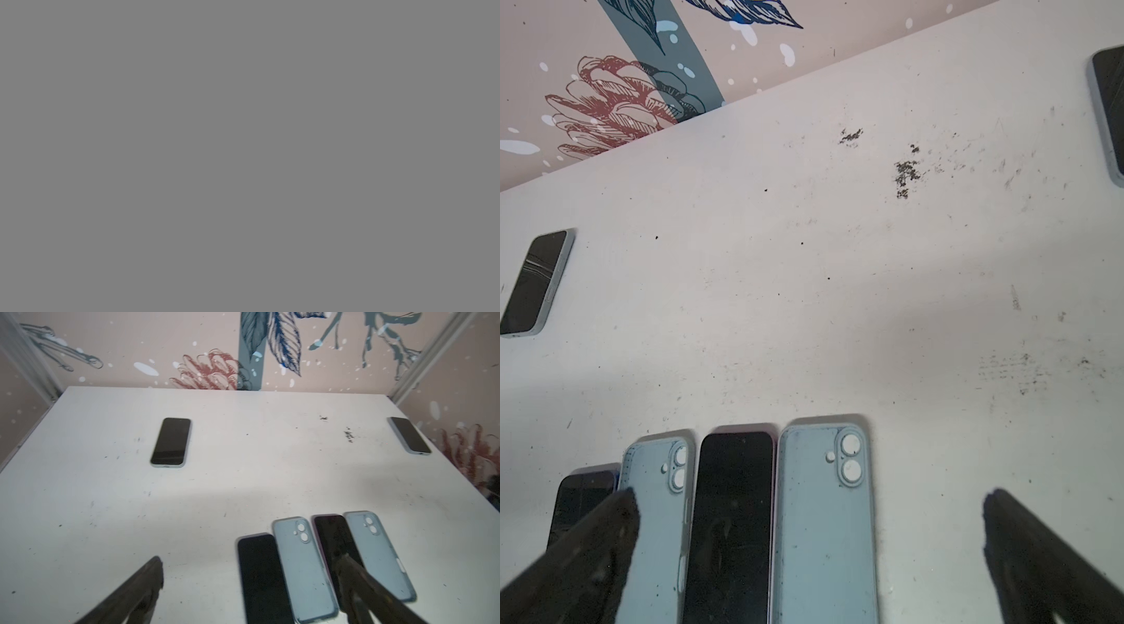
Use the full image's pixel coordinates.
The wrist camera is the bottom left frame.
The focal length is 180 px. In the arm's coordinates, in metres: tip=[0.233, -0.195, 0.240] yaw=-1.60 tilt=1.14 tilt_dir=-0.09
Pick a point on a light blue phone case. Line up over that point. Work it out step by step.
Light blue phone case: pixel (170, 442)
Going straight down, the gripper lands at: (226, 597)
Error right in the image ~ -0.153 m
Error up in the image ~ 0.287 m
Image right, in the arm's axes = (cos(yaw), sin(yaw)) = (cos(-1.60), sin(-1.60)) = (-0.029, -1.000)
Image up, in the arm's axes = (-sin(yaw), cos(yaw)) = (1.000, -0.029)
Move = error right * image right + error up * image up = -0.153 * (-0.029, -1.000) + 0.287 * (1.000, -0.029) = (0.291, 0.145) m
New position = tip + move = (0.233, -0.195) + (0.291, 0.145) = (0.524, -0.050) m
Distance to move = sqrt(0.291**2 + 0.145**2) = 0.325 m
Already lined up (within 0.02 m)? 0.325 >= 0.02, so no
